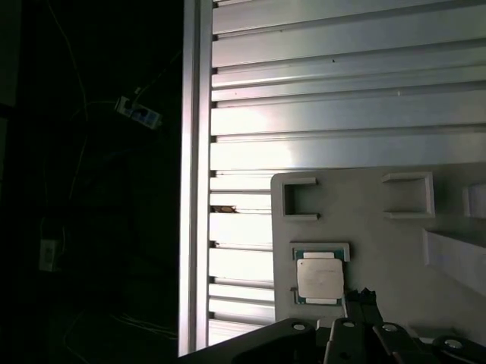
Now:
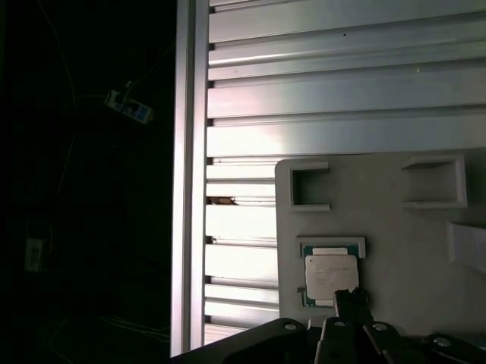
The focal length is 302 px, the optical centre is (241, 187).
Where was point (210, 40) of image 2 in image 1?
[213, 65]
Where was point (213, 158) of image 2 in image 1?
[216, 171]
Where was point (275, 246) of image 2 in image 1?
[271, 250]
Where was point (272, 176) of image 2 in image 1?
[269, 188]
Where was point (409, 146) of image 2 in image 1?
[390, 162]
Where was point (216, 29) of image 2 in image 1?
[219, 55]
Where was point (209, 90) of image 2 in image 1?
[213, 110]
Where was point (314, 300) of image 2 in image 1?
[304, 298]
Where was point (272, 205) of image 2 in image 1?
[269, 214]
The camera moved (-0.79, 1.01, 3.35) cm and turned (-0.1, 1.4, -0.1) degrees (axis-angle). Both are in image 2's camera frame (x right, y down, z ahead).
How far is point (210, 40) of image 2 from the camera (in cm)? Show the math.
In image 1: (213, 65)
Lens distortion: small
Corrected for the turn = (213, 65) rotated by (0.1, -1.4, 0.1) degrees = (206, 64)
Shift in y = 64 - 40 = 24 px
Pixels from centre = 64 - 187 = -123 px
Depth = (focal length · move down - pixels from centre · move ahead) / shift = (302 · 1.01 - (-123) · 3.35) / 24 = (305.02 - (-412.05)) / 24 = 717.07 / 24 = 29.9 cm
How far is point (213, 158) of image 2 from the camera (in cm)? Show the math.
In image 1: (216, 171)
Lens distortion: small
Corrected for the turn = (216, 171) rotated by (0.1, -1.4, 0.1) degrees = (209, 170)
Shift in y = 170 - 158 = 12 px
Pixels from centre = 170 - 187 = -17 px
Depth = (focal length · move down - pixels from centre · move ahead) / shift = (302 · 1.01 - (-17) · 3.35) / 12 = (305.02 - (-56.95)) / 12 = 361.97 / 12 = 30.2 cm
